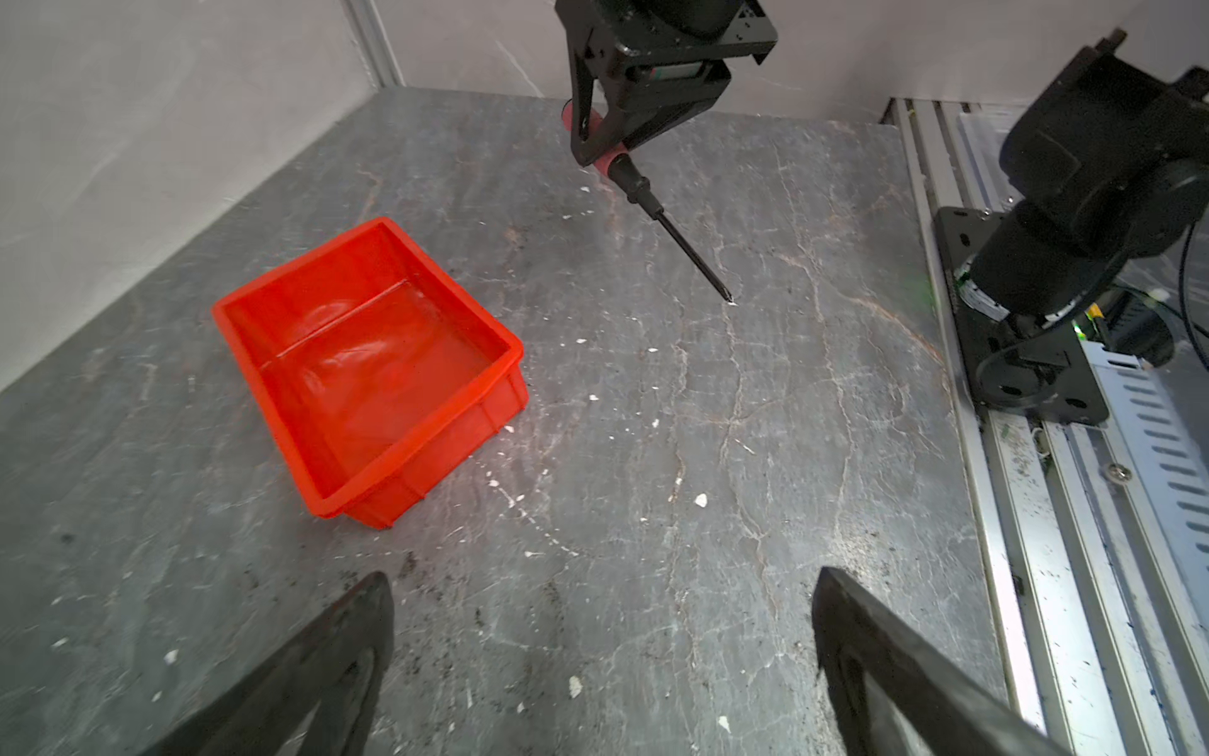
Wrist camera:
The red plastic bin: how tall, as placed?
About 6.3 centimetres.
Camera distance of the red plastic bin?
About 33.2 centimetres.
